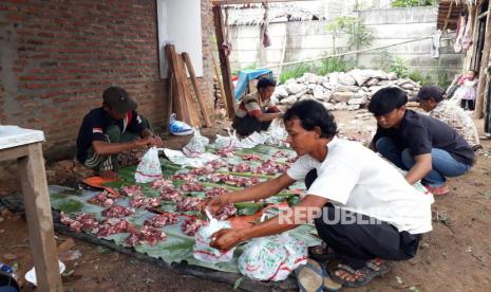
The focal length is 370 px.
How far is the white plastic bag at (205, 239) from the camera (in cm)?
255.3
